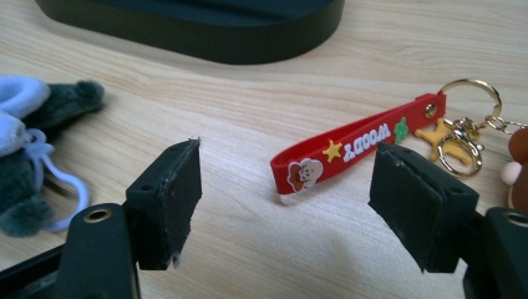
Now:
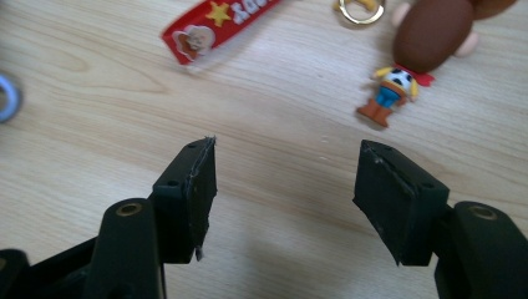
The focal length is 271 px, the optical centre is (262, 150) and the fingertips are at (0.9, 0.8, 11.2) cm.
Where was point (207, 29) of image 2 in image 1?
[319, 163]
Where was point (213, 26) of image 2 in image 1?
[325, 162]
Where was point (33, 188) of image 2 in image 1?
out of view
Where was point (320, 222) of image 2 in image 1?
out of view
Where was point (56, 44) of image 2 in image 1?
[144, 157]
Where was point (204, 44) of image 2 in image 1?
[311, 177]
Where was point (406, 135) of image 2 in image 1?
out of view
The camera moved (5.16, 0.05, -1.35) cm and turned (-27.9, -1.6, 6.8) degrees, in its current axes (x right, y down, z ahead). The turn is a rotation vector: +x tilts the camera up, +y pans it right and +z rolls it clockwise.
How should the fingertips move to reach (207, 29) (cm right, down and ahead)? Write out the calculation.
In image 1: (319, 163)
Lens distortion: small
Corrected for the turn = (319, 163) rotated by (27.9, 1.6, -6.8) degrees = (327, 14)
Disparity in x = 327 − 207 = 120 px
Pixels from centre = 327 − 262 = 65 px
Depth = (focal length × move right − pixels from centre × move ahead) ÷ disparity = (271 × 5.16 − 65 × (-1.35)) ÷ 120 = (1398.36 − (-87.75)) ÷ 120 = 1486.11 ÷ 120 = 12.4 cm
Right of the camera = (x − centre x) × depth ÷ focal length = (207 − 262) × 12.4 ÷ 271 = -2.5 cm
Down from the camera = (y − centre y) × depth ÷ focal length = (29 − 150) × 12.4 ÷ 271 = -5.5 cm
Offset = (right, down, depth) − fingertips = (-2.5, -5.5, 12.4) − (0.9, 0.8, 11.2) = (-3.4, -6.3, 1.2) cm
Between the fingers? no
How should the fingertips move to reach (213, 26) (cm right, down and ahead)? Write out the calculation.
In image 1: (325, 162)
Lens distortion: small
Corrected for the turn = (325, 162) rotated by (27.9, 1.6, -6.8) degrees = (333, 12)
Disparity in x = 333 − 213 = 120 px
Pixels from centre = 333 − 262 = 71 px
Depth = (focal length × move right − pixels from centre × move ahead) ÷ disparity = (271 × 5.16 − 71 × (-1.35)) ÷ 120 = (1398.36 − (-95.85)) ÷ 120 = 1494.21 ÷ 120 = 12.5 cm
Right of the camera = (x − centre x) × depth ÷ focal length = (213 − 262) × 12.5 ÷ 271 = -2.3 cm
Down from the camera = (y − centre y) × depth ÷ focal length = (26 − 150) × 12.5 ÷ 271 = -5.7 cm
Offset = (right, down, depth) − fingertips = (-2.3, -5.7, 12.5) − (0.9, 0.8, 11.2) = (-3.2, -6.5, 1.3) cm
Between the fingers? no
